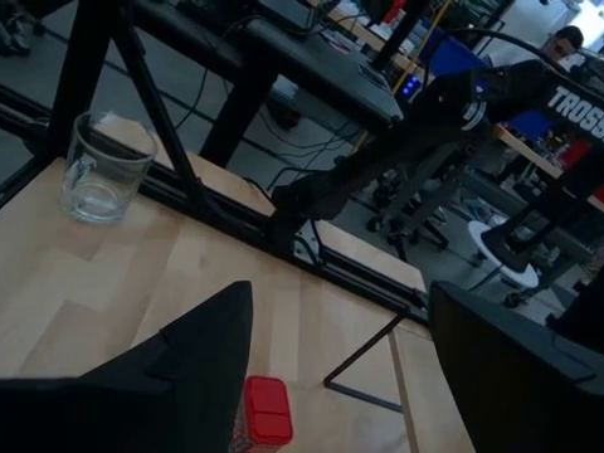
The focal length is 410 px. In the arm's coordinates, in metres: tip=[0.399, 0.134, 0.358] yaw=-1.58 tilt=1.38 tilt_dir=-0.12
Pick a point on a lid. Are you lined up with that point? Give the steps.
Lid: pixel (268, 420)
Spot straight below the gripper: below the picture
Error right in the picture ≈ 0.109 m
Error up in the picture ≈ 0.146 m
Picture right, in the arm's axes = (cos(yaw), sin(yaw)) = (cos(-1.58), sin(-1.58)) = (-0.009, -1.000)
Picture up, in the arm's axes = (-sin(yaw), cos(yaw)) = (1.000, -0.009)
Move = error right × picture right + error up × picture up = 0.109 × (-0.009, -1.000) + 0.146 × (1.000, -0.009) = (0.145, -0.110) m
Target = tip + move = (0.399, 0.134) + (0.145, -0.110) = (0.544, 0.024) m
Length of the move = √(0.145² + (-0.110)²) = 0.182 m
Lined up (within 0.02 m)? 0.182 ≥ 0.02, so no
